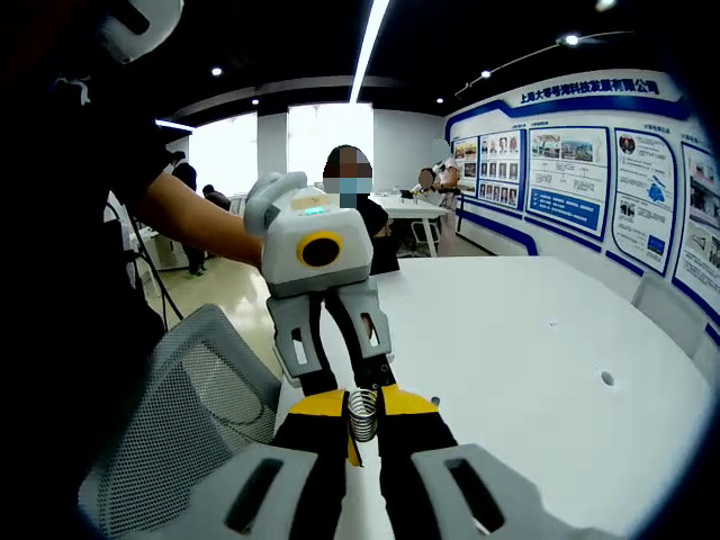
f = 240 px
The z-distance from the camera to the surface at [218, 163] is 3859 mm.
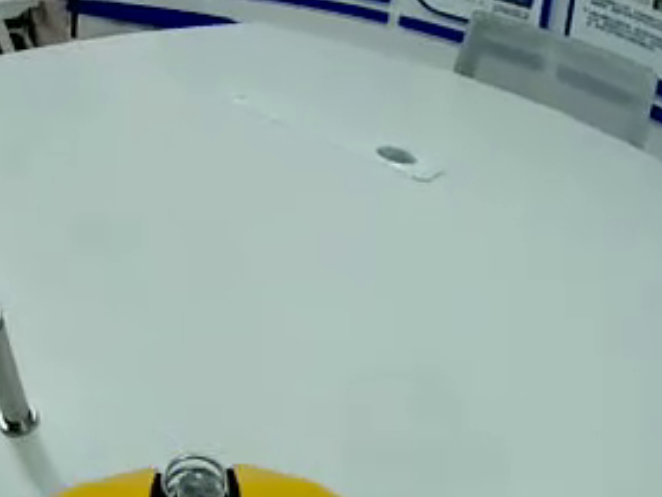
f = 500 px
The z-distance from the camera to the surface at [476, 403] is 225 mm.
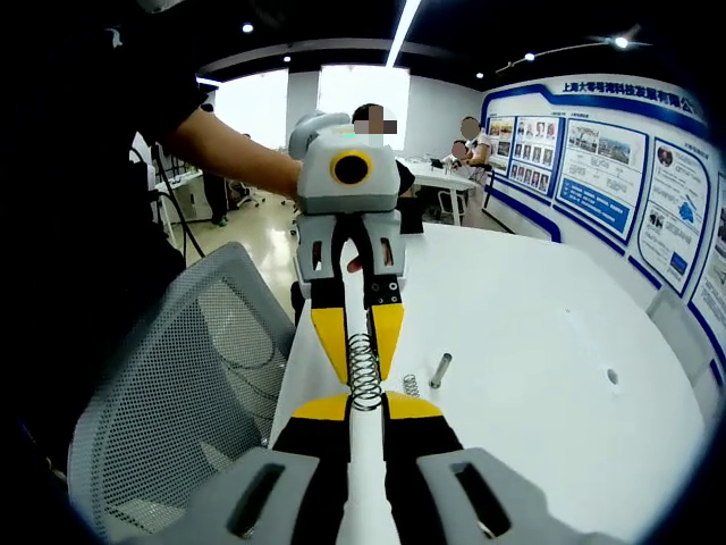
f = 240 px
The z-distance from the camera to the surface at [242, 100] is 3349 mm.
